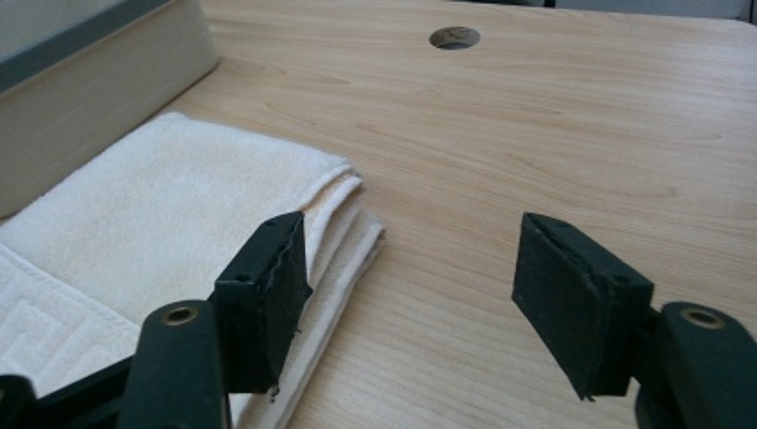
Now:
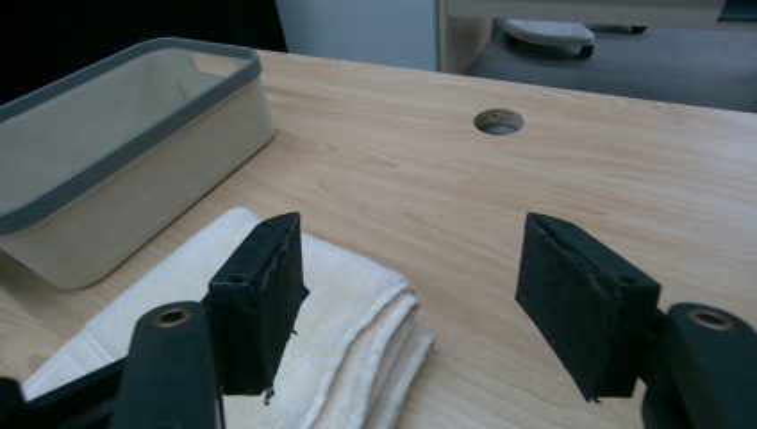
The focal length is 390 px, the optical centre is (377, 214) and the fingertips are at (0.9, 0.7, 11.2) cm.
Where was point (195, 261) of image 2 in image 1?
[119, 160]
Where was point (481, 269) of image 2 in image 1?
[435, 169]
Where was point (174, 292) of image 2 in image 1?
[95, 190]
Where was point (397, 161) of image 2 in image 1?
[349, 79]
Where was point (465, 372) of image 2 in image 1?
[418, 263]
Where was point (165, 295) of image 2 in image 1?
[84, 194]
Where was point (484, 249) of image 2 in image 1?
[439, 151]
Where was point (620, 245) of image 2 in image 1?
[575, 140]
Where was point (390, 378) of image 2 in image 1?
[335, 262]
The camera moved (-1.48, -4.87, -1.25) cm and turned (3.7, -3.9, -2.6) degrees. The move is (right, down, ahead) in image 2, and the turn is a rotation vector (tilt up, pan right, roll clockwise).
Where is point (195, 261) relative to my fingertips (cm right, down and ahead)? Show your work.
In image 1: (119, 160)
Lens distortion: small
Without the rotation = (119, 160) rotated by (-3.7, 3.9, 2.6) degrees = (159, 177)
Parallax in y = 177 - 261 = -84 px
Pixels from centre = 177 - 214 = -37 px
Depth = (focal length * move down - pixels from centre * move ahead) / parallax = (390 * (-4.87) - (-37) * (-1.25)) / (-84) = (-1899.3 - 46.25) / (-84) = -1945.55 / (-84) = 23.2 cm
Right of the camera = (x - centre x) * depth / focal length = (195 - 377) * 23.2 / 390 = -10.8 cm
Down from the camera = (y - centre y) * depth / focal length = (261 - 214) * 23.2 / 390 = 2.8 cm
From the fingertips = (right, down, depth) - fingertips = (-10.8, 2.8, 23.2) - (0.9, 0.7, 11.2) = (-11.7, 2.1, 12.0) cm
If I closed now, would that point be between the fingertips? no
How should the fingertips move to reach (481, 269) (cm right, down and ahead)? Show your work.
In image 1: (435, 169)
Lens distortion: small
Without the rotation = (435, 169) rotated by (-3.7, 3.9, 2.6) degrees = (464, 197)
Parallax in y = 197 - 269 = -72 px
Pixels from centre = 197 - 214 = -17 px
Depth = (focal length * move down - pixels from centre * move ahead) / parallax = (390 * (-4.87) - (-17) * (-1.25)) / (-72) = (-1899.3 - 21.25) / (-72) = -1920.55 / (-72) = 26.7 cm
Right of the camera = (x - centre x) * depth / focal length = (481 - 377) * 26.7 / 390 = 7.1 cm
Down from the camera = (y - centre y) * depth / focal length = (269 - 214) * 26.7 / 390 = 3.8 cm
From the fingertips = (right, down, depth) - fingertips = (7.1, 3.8, 26.7) - (0.9, 0.7, 11.2) = (6.2, 3.1, 15.5) cm
If I closed now, would that point be between the fingertips? no
